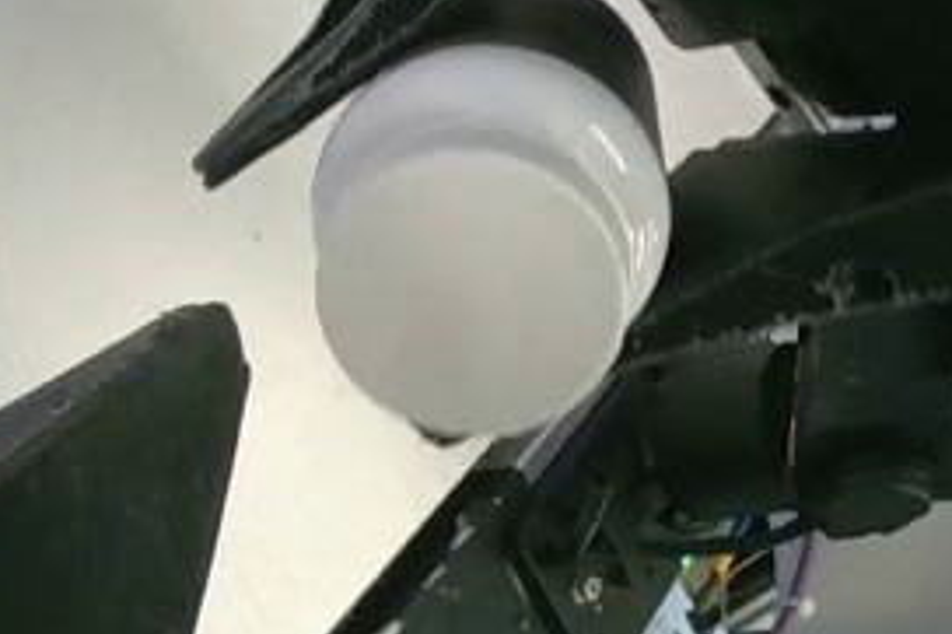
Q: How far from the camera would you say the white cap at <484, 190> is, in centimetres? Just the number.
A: 16.3
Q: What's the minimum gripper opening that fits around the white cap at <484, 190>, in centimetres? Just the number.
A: 4.7
